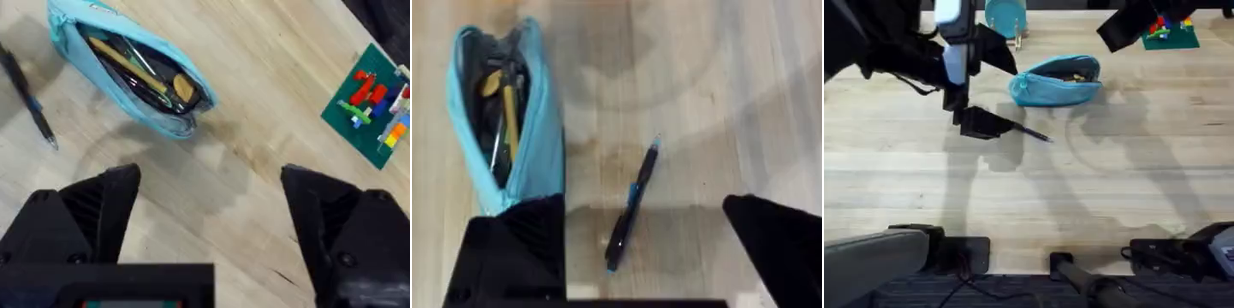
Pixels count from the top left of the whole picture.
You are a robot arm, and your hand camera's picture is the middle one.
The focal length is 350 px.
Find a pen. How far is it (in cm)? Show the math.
Position in the image: (631, 208)
Edge pixels: (608, 269), (656, 137)
Span in pixels = √((656 − 608)² + (269 − 137)²) = 140 px
Actual span ≈ 14.3 cm
Distance = focal length × actual span / span in pixels = 350 × 14.3 / 140 = 35.8 cm
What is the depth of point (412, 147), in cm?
42.9
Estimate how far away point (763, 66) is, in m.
0.356
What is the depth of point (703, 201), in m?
0.343
